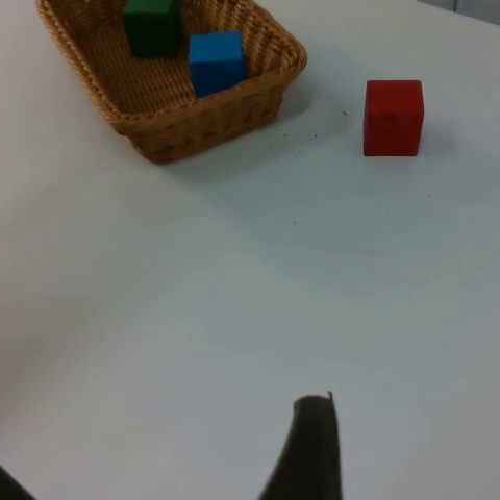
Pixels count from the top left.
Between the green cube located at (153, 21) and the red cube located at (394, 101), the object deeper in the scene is the green cube.
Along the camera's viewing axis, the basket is 652mm out.
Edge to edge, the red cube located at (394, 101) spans 50mm.
